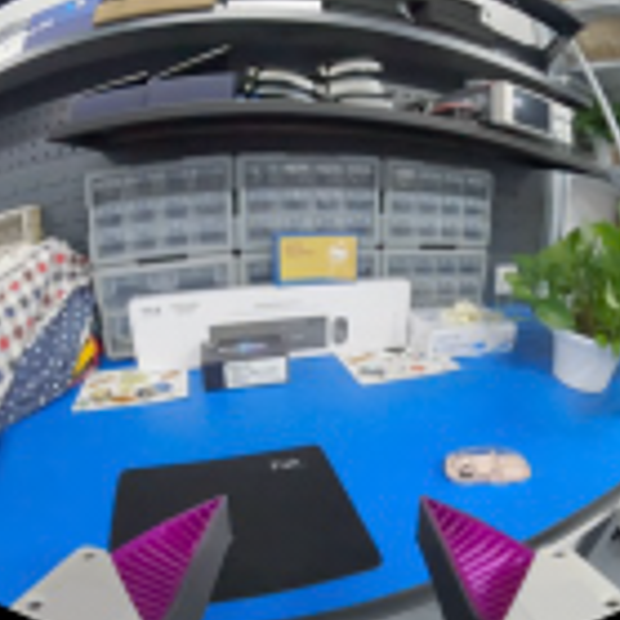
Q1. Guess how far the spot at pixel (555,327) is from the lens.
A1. Somewhere near 57 cm.

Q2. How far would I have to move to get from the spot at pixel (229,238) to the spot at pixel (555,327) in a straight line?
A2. About 61 cm, straight-line.

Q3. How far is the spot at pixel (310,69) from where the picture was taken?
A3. That's 80 cm.

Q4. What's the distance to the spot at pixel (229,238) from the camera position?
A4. Looks like 72 cm.

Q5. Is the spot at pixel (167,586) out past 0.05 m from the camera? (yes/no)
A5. yes

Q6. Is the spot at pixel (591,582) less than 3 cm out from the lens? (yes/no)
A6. no

